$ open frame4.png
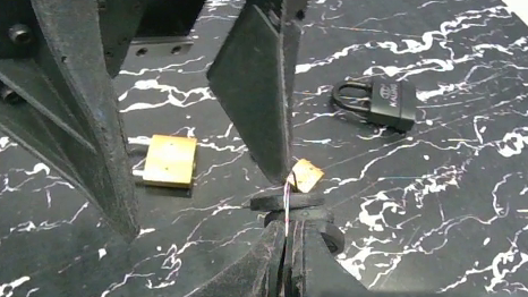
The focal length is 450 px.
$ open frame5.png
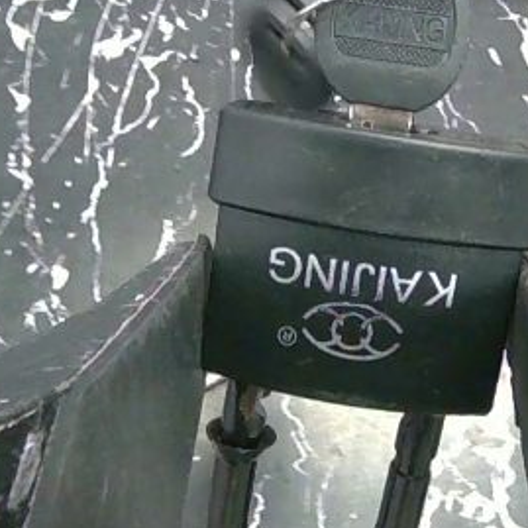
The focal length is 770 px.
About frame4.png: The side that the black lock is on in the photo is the right.
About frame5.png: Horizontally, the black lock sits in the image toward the right.
